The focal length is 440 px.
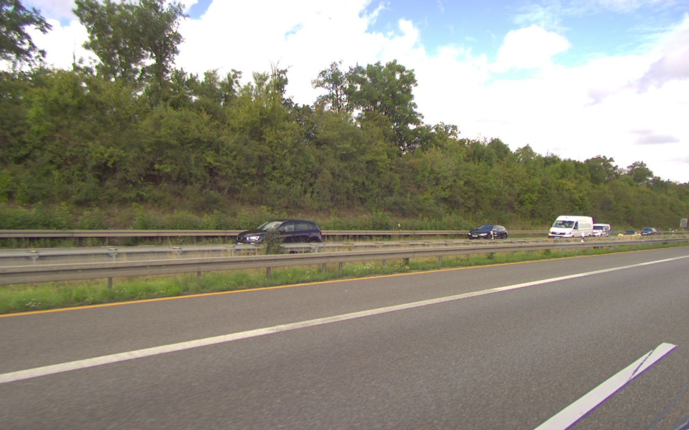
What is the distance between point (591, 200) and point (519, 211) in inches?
1100

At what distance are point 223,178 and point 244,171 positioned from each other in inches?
64.9

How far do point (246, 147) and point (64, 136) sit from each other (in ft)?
39.3

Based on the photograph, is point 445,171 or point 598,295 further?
point 445,171

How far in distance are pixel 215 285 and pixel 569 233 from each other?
132 feet

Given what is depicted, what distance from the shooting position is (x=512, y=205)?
59751 mm

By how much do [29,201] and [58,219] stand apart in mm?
2676

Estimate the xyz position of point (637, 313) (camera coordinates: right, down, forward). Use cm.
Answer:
(507, 166, 809)

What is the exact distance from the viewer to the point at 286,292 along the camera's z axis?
9.85m

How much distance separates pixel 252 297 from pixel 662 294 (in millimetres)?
9004

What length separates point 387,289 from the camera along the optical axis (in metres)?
10.5

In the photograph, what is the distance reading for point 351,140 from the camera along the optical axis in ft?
125

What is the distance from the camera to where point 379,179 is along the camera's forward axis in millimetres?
39983

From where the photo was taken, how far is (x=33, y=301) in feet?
24.8

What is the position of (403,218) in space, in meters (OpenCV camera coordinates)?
(5.27, 0.33, 40.53)

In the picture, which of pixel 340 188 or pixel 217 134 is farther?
pixel 340 188

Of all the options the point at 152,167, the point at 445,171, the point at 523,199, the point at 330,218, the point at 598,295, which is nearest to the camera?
the point at 598,295

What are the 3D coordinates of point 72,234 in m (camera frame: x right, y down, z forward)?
(-12.58, 0.85, 19.57)

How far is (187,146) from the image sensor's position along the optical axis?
27868mm

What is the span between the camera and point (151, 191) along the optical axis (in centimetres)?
2451

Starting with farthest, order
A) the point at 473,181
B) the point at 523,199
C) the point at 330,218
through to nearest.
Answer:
the point at 523,199, the point at 473,181, the point at 330,218

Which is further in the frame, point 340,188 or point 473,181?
point 473,181

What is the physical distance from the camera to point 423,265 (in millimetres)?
16002
